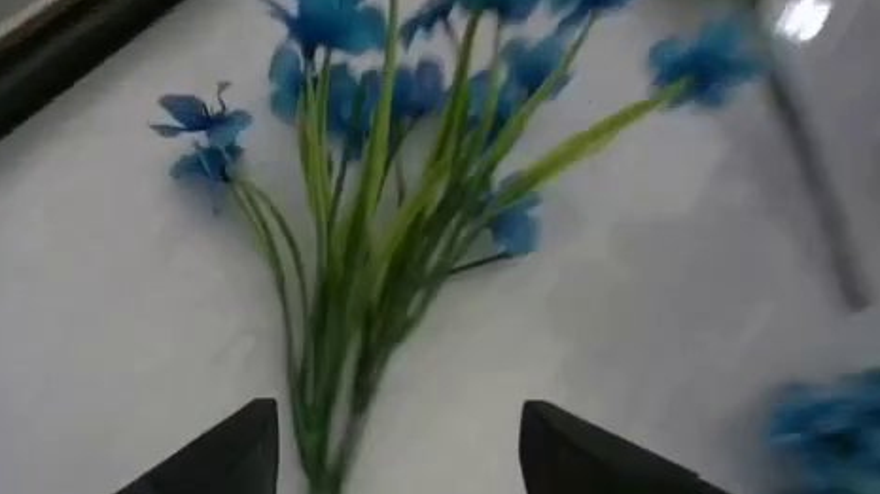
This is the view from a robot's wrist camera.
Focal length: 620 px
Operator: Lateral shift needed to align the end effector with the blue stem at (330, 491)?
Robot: From here, 0.7 inches to the left.
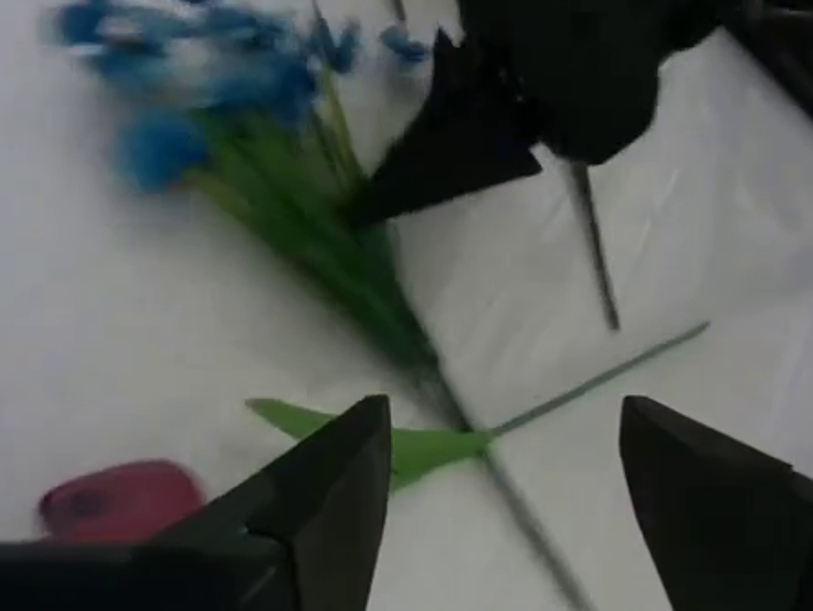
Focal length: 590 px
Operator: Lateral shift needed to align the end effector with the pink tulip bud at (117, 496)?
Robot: From here, 4.5 inches to the left.
